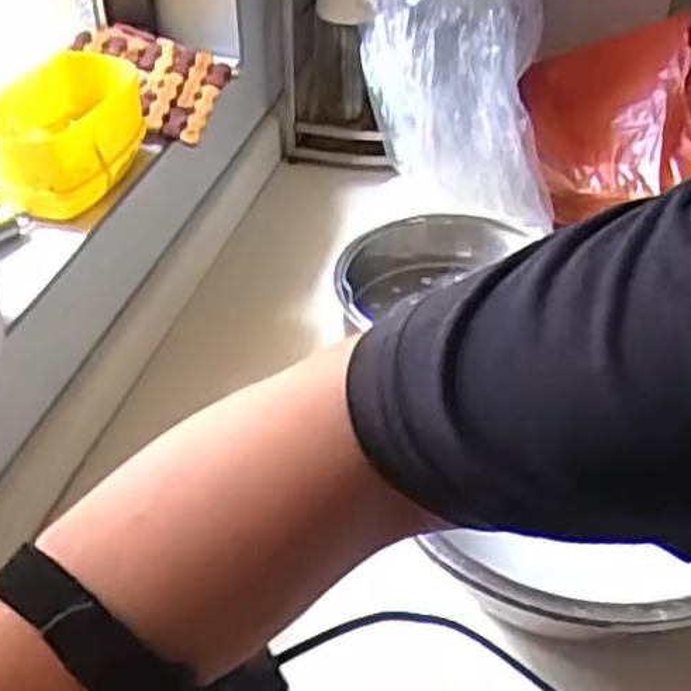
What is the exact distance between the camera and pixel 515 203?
2.926 feet

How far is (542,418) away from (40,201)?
20.68 inches

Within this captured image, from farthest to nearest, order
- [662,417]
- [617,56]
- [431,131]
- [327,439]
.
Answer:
[617,56], [431,131], [327,439], [662,417]

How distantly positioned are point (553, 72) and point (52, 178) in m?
0.56

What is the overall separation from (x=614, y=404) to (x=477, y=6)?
73.2 cm

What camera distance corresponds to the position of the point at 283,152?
1052 millimetres

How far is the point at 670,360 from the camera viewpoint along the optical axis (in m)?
0.26

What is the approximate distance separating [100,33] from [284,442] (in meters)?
0.73

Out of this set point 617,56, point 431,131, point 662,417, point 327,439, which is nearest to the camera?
point 662,417

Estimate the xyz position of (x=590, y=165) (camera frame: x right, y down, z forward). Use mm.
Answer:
(246, -181, 920)

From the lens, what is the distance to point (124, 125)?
0.73 meters

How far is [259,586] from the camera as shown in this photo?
12.28 inches

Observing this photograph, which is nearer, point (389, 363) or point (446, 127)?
point (389, 363)

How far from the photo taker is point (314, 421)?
0.30 m

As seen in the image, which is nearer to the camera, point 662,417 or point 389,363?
point 662,417

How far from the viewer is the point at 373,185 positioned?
1004 mm

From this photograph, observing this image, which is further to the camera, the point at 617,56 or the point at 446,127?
the point at 617,56

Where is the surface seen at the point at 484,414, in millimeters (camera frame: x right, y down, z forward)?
(42, 21, 273)

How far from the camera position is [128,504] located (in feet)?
1.03

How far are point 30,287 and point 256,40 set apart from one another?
1.409 ft

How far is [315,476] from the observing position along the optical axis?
11.84 inches

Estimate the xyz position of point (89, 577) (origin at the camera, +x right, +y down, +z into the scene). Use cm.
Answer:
(-8.6, 7.8, 30.3)

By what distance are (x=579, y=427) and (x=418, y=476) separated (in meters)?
0.06
